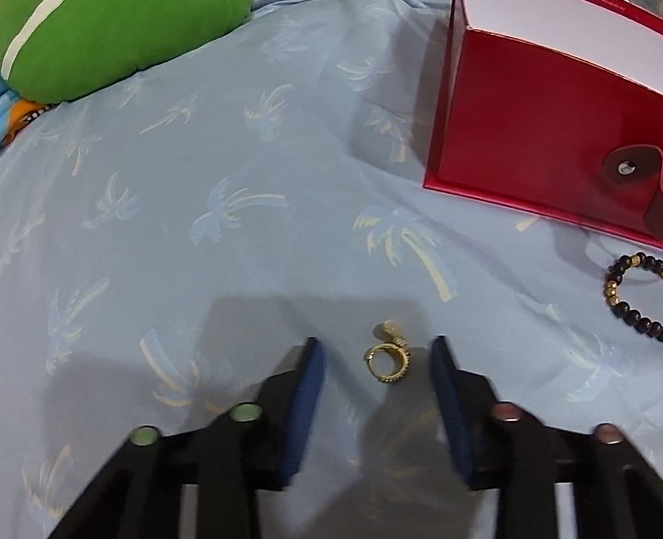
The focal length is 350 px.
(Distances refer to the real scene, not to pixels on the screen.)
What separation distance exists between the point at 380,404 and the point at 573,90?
146mm

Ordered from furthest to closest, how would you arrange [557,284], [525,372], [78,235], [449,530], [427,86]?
[427,86] > [78,235] > [557,284] > [525,372] > [449,530]

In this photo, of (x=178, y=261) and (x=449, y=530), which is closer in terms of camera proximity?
(x=449, y=530)

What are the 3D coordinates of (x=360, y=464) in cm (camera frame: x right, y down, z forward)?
(0.8, 6.6, 10.7)

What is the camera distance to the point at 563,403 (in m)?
0.110

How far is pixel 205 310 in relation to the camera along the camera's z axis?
0.467 feet

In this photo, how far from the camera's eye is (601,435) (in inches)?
2.31

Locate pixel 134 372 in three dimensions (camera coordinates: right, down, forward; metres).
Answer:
(-0.083, 0.043, 0.126)

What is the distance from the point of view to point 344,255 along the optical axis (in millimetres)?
154

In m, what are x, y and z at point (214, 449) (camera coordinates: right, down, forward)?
(-0.027, 0.039, 0.067)

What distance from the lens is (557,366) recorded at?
11.8 centimetres

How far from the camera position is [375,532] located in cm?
9.2

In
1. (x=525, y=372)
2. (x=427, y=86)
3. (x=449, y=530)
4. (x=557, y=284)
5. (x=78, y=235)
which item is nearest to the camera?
(x=449, y=530)

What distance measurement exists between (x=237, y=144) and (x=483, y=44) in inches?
5.93

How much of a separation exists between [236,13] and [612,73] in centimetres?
40.6

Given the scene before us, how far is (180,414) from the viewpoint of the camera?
0.385ft

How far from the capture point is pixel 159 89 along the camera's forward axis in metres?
0.261

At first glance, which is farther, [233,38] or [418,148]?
[233,38]

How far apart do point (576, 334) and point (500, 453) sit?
92 millimetres

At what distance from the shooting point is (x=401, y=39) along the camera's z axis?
0.866 ft

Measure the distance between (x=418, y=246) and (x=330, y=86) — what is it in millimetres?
154

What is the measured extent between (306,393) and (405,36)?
0.309 meters

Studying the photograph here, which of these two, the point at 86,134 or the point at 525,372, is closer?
the point at 525,372
